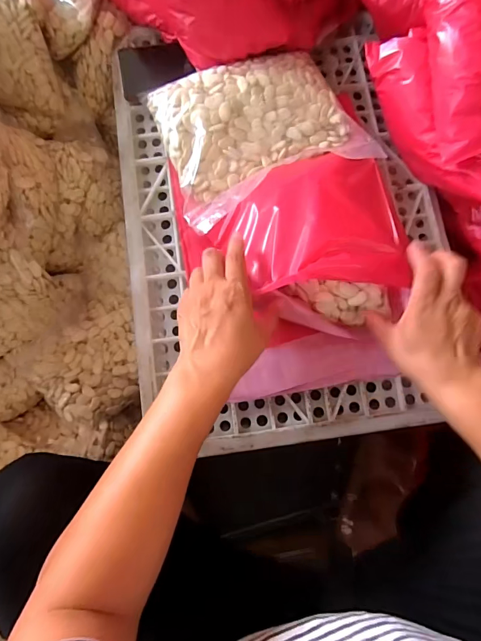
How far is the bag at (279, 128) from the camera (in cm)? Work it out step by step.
Endpoints: (186, 220), (375, 139)
Actual span: about 25.3 cm
Span in pixels = sqrt((375 - 186)^2 + (220 - 139)^2) = 206 px
Focal length: about 390 px
Depth = focal length * actual span / span in pixels = 390 * 25.3 / 206 = 47.9 cm
